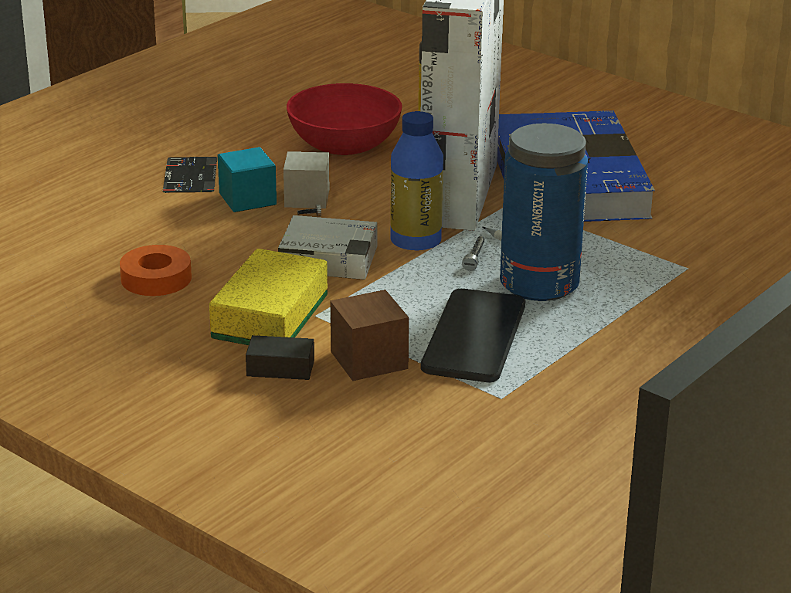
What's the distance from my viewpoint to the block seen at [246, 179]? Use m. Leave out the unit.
1.77
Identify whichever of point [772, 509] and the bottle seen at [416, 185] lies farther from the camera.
bottle seen at [416, 185]
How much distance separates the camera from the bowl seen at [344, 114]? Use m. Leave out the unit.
1.96
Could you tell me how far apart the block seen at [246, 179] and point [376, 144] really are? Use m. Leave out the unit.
0.18
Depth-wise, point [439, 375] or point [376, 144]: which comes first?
point [439, 375]
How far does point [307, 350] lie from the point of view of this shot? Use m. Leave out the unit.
1.51
